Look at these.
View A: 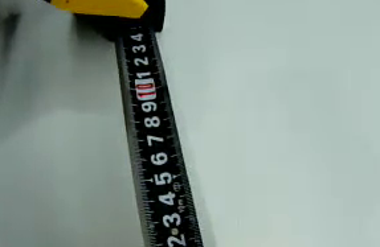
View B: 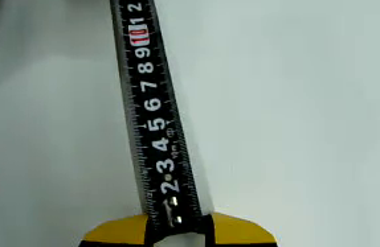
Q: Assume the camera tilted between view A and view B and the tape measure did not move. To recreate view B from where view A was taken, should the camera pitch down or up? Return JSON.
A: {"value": "down"}
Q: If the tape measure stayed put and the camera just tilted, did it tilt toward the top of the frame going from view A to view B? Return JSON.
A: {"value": "no"}
